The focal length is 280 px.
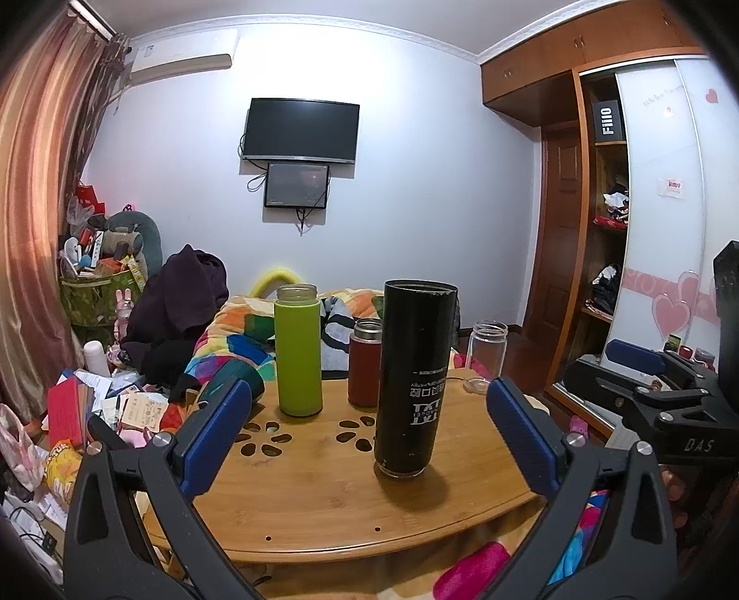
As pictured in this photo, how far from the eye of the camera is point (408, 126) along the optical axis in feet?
5.901

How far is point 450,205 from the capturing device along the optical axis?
2052mm

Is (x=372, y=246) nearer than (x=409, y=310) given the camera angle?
No

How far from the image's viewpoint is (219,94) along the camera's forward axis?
1.371 m

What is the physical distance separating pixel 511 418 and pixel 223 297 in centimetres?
114.5

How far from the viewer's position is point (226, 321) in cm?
85.9

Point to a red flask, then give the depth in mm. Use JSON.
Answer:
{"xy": [365, 361], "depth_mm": 393}

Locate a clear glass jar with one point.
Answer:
(487, 351)

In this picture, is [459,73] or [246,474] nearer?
[246,474]

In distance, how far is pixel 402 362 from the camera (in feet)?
0.749

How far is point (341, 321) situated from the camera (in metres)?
0.778

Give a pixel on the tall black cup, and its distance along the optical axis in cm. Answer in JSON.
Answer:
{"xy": [412, 378], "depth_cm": 22.8}

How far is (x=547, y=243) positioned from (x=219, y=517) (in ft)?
8.966

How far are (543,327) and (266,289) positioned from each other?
2.337m

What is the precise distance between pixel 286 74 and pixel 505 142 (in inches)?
74.43

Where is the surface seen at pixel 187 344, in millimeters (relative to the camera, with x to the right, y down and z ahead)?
(-571, 143, 745)

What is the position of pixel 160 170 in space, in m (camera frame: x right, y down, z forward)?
(-1.434, -0.879, 1.403)

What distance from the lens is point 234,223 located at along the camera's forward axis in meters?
1.674

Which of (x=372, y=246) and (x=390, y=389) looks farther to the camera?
(x=372, y=246)

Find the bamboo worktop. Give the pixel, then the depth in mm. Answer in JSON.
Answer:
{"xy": [323, 500], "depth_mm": 228}

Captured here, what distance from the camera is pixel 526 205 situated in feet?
7.404

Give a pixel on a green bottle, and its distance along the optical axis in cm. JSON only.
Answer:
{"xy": [299, 351], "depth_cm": 35.6}
